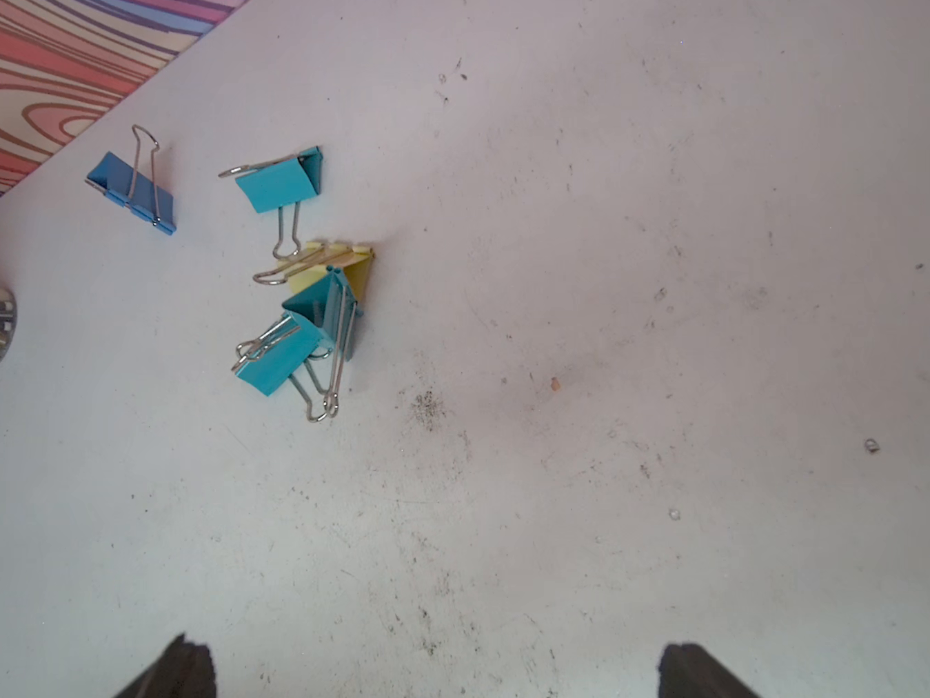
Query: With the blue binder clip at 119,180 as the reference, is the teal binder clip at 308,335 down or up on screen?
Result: Down
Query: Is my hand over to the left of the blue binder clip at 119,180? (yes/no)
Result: No
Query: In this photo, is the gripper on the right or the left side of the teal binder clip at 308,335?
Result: Right
